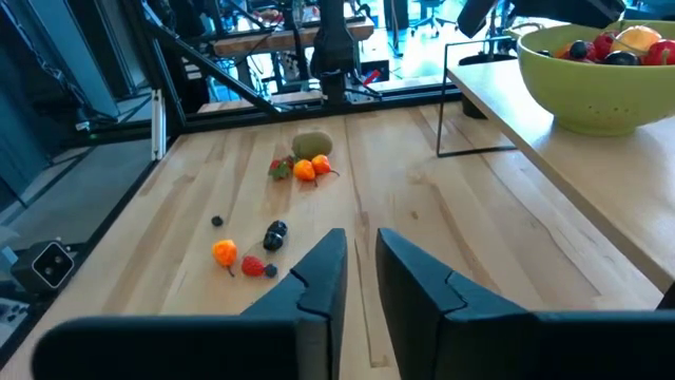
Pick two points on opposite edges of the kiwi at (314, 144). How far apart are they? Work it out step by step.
Real size ≈ 6.9 cm
Opposite edges: (292, 147), (332, 143)
Size in the image = √((332 − 292)² + (147 − 143)²) = 40 px
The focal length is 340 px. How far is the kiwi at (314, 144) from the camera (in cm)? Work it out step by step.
Distance = focal length × real size / size in the image = 340 × 6.9 / 40 = 58.6 cm
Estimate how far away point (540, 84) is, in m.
0.281
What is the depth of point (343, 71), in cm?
72.8
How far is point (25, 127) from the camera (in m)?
2.350
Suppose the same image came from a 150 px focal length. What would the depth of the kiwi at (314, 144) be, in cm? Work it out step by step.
Distance = focal length × real size / size in the image = 150 × 6.9 / 40 = 25.9 cm
